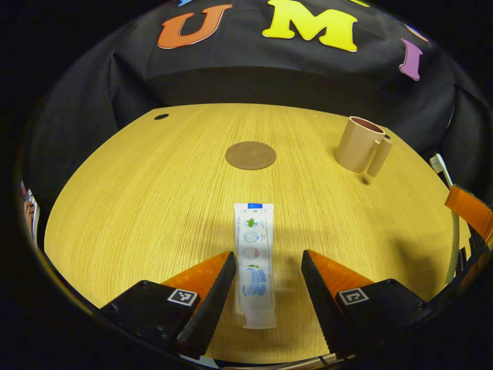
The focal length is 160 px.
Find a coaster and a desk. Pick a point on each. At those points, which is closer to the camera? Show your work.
Coaster: pixel (250, 155), depth ≈ 29.6 cm
Desk: pixel (149, 205), depth ≈ 19.1 cm
Depths: 19.1 < 29.6
Answer: desk
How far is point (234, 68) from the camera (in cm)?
44.3
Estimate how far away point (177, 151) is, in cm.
29.1
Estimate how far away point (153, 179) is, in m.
0.230
